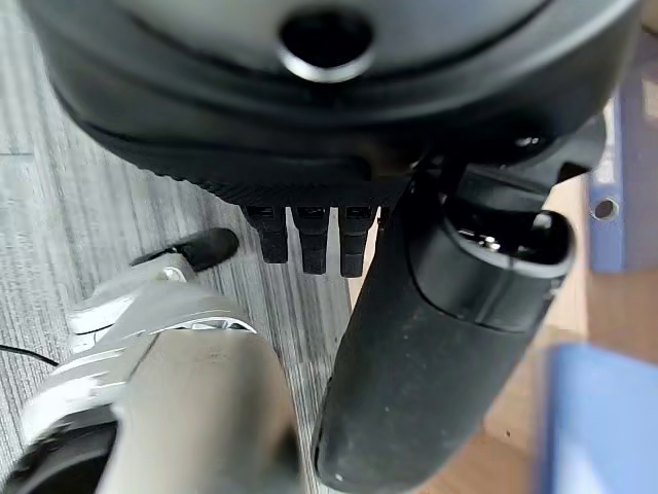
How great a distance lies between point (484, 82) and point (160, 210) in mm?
643

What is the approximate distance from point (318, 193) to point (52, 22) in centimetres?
5.7

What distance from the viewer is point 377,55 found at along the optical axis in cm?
4.2

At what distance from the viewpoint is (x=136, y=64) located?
41 mm

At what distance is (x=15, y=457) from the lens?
50.2 cm

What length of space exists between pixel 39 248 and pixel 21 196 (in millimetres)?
86

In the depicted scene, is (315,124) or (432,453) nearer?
(315,124)

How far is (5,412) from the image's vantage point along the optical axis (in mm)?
494

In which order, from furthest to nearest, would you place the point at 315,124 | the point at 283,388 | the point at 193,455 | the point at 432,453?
the point at 283,388, the point at 193,455, the point at 432,453, the point at 315,124

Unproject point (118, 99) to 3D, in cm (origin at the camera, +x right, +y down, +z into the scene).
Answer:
(-3.3, -2.3, 4.6)

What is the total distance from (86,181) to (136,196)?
7.3 centimetres

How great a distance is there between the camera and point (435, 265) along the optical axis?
0.055 metres

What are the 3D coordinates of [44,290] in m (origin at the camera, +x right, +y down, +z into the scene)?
(-0.489, 0.053, 0.512)

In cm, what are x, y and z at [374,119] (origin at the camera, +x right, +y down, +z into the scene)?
(0.5, -2.1, 4.8)

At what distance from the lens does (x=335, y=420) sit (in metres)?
0.088

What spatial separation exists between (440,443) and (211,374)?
0.097 meters

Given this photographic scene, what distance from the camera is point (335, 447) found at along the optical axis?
89mm

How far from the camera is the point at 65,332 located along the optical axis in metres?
0.525

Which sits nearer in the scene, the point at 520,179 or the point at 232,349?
the point at 520,179

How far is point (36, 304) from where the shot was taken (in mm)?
508

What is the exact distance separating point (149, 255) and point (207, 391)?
1.781 ft

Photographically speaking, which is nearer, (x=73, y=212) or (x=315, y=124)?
(x=315, y=124)

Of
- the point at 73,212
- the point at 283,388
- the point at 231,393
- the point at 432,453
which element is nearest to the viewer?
the point at 432,453
